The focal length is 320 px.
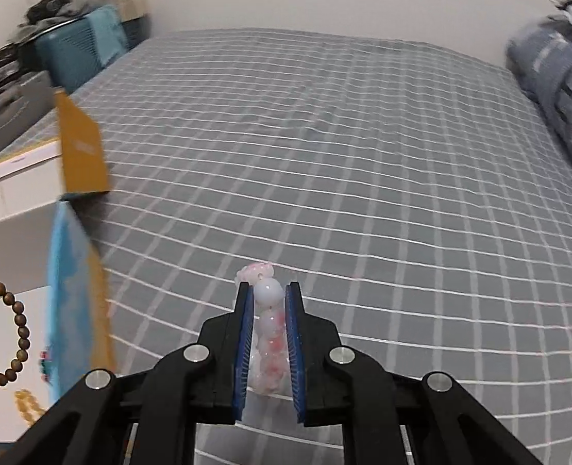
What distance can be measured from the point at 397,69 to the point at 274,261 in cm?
73.6

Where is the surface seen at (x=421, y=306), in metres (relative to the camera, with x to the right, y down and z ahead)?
(0.150, 0.083, 0.322)

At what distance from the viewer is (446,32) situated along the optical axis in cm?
82.4

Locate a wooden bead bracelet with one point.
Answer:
(1,333)

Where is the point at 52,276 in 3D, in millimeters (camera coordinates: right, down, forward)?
(-189, 39, 206)

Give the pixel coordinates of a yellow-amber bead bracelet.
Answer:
[26, 404]

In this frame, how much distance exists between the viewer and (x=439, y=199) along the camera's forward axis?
458 mm

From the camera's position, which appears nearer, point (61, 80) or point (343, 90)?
point (343, 90)

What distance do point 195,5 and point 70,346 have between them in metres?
1.26

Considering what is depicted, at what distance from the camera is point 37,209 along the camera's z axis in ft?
0.83

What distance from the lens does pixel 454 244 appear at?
0.39 m

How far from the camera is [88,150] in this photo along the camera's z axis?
372mm

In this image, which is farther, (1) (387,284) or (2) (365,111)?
(2) (365,111)

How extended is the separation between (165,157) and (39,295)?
1.080ft

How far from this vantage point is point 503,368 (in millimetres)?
257

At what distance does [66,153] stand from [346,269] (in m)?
0.35

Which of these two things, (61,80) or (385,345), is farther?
(61,80)

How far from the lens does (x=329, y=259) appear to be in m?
0.37

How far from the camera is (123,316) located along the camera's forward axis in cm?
31.0
